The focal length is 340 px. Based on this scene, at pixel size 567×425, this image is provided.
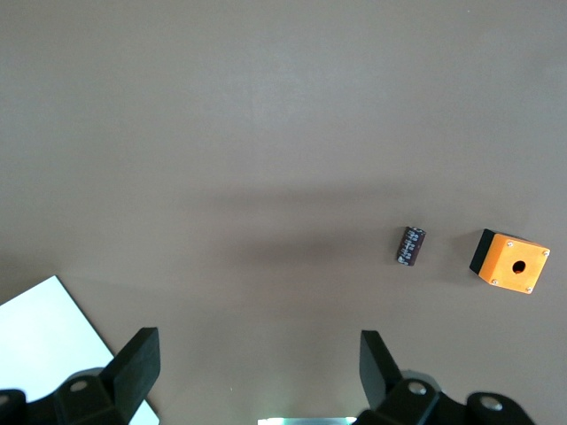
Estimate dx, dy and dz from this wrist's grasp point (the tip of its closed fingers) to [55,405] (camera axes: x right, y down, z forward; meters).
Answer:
(-0.058, -0.003, -0.062)

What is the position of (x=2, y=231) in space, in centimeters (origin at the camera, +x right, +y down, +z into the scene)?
(-50.0, 3.1, 59.9)

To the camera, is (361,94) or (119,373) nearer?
(119,373)

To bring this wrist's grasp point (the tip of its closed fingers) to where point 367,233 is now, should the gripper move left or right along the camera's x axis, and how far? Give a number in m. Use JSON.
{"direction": "right", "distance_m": 0.150}

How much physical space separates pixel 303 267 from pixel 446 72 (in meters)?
0.389

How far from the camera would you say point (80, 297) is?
0.625 metres

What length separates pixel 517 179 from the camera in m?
0.559

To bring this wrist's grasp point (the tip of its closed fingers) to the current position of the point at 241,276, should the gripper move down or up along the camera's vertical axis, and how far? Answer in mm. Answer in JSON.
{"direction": "down", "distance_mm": 52}

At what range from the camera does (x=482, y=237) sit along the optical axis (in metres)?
0.583

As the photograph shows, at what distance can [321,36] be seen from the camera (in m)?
0.515

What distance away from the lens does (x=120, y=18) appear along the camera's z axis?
20.25 inches

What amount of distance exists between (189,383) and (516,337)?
0.625m

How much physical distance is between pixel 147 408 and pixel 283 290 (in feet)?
1.191

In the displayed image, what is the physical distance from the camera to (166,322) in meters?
0.634

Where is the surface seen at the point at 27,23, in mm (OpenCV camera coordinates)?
(-393, -290, 519)

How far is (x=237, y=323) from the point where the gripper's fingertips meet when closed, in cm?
49.4

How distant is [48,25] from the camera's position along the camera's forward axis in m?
0.518

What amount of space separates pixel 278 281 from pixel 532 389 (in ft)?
1.750

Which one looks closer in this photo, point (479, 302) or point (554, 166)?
point (554, 166)

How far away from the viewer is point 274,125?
547 mm

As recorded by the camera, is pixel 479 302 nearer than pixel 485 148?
No

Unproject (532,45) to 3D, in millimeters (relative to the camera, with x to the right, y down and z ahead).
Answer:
(372, -254, 512)

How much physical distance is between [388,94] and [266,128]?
199 mm

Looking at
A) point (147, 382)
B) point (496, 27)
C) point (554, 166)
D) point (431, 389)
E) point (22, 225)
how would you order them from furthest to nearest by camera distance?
point (22, 225) → point (554, 166) → point (496, 27) → point (147, 382) → point (431, 389)

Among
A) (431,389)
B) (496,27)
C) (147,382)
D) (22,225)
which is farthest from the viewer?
(22,225)

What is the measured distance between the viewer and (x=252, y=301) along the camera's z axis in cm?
62.0

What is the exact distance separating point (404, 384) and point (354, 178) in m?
0.477
